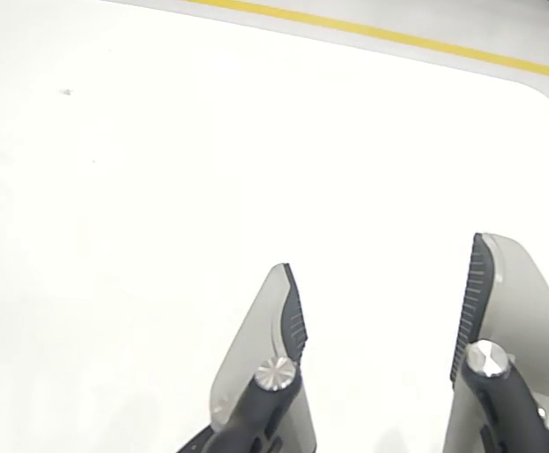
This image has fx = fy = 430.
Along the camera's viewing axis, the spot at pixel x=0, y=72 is eighteen inches out.
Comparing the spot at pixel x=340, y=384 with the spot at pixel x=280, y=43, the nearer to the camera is the spot at pixel x=340, y=384.
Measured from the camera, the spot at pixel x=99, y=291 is eleven inches away.
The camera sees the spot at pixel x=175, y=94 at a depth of seventeen inches.
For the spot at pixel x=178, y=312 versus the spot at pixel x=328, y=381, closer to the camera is the spot at pixel x=328, y=381.
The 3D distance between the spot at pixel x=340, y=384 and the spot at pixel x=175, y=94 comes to thirteen inches.
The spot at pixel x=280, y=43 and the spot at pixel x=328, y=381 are fifteen inches apart.
